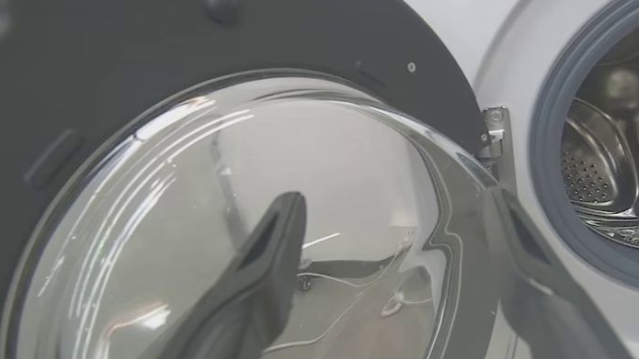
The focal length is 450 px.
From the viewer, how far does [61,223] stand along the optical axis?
0.22 m

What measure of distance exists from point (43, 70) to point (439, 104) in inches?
9.86

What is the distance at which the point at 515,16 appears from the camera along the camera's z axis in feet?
1.29

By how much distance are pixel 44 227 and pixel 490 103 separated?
377 millimetres

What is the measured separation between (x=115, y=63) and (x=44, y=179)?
5.8 cm

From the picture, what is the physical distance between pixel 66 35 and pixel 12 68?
2.4 centimetres

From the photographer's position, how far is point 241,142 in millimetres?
244

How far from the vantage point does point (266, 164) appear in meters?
0.25

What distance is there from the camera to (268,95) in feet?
0.83

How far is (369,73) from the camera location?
1.001 ft

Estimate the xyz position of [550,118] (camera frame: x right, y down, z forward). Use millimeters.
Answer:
(230, -62, 419)

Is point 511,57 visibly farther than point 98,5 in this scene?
Yes

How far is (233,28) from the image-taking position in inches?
9.83

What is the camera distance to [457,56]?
1.368 ft

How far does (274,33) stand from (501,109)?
26.9 centimetres

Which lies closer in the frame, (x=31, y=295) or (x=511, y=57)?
(x=31, y=295)

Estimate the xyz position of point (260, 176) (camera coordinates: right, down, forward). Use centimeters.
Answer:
(-3.0, -0.2, 24.9)

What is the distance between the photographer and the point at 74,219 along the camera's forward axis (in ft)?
0.71

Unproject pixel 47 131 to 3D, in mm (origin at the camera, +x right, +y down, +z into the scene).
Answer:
(-112, -20, 212)

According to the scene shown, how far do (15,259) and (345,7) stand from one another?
21.4cm
